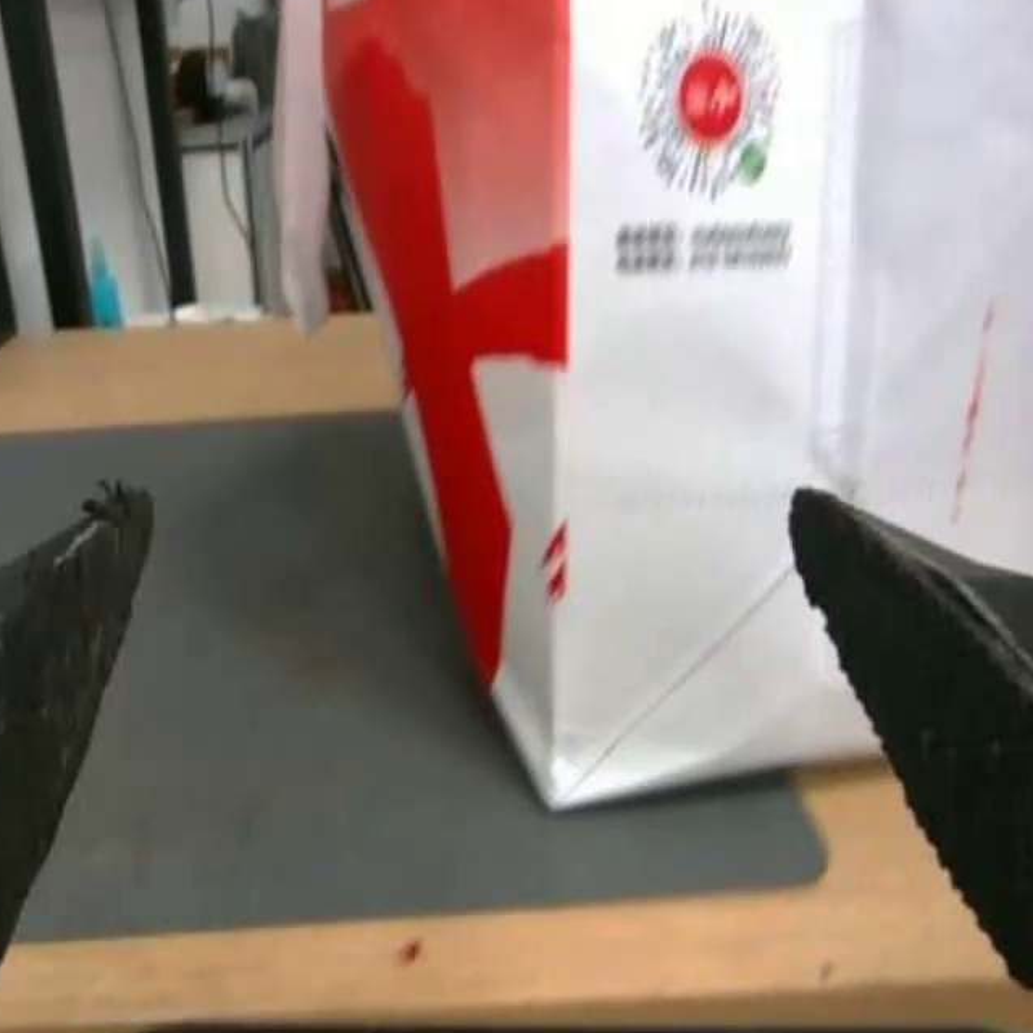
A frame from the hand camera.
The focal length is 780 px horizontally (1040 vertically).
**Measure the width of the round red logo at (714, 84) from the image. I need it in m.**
About 0.021 meters, judging by the image.

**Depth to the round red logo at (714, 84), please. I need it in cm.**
Close to 24.7 centimeters.

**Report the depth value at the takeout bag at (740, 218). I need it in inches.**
Maybe 10.0 inches.

